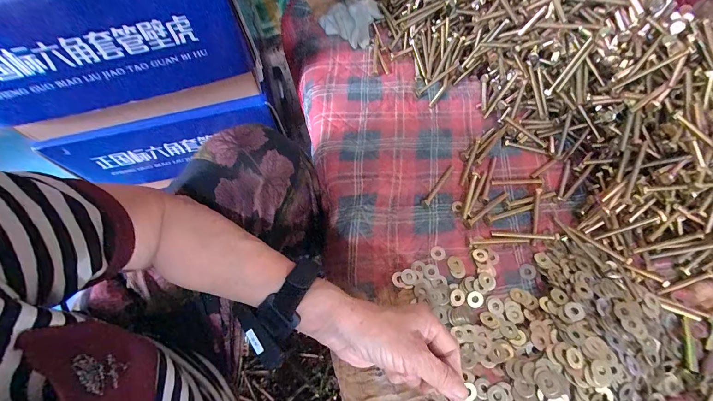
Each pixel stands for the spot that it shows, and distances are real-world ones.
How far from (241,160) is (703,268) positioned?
588mm

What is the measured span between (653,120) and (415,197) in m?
0.316

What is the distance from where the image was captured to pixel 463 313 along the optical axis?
37.5 cm

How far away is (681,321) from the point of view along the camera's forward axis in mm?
378

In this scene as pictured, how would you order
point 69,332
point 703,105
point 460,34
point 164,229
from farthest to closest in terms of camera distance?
point 460,34
point 703,105
point 164,229
point 69,332

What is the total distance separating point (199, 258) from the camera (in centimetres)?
28.3

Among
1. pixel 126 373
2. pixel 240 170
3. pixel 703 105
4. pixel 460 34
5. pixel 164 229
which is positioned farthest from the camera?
pixel 460 34

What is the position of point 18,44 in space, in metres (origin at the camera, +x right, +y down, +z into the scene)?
(-0.427, -0.198, 0.399)

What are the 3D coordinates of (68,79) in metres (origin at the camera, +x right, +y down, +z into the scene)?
(-0.411, -0.173, 0.451)

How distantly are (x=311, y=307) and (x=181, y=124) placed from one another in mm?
488

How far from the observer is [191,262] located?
28.1 cm

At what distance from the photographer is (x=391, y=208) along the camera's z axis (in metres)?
0.445

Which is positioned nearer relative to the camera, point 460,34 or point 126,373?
point 126,373

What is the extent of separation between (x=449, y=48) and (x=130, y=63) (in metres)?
0.493

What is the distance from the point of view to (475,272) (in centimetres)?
39.9

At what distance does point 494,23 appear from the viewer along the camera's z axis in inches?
19.34

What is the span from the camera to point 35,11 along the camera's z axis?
14.96 inches

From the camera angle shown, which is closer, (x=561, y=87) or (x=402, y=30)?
(x=561, y=87)

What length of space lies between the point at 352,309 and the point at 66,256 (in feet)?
0.682

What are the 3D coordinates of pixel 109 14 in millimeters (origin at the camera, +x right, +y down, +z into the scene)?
(-309, -233, 394)

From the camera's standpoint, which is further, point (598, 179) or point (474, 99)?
point (474, 99)

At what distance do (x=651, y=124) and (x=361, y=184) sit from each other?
0.384m

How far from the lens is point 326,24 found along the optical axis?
0.609 metres
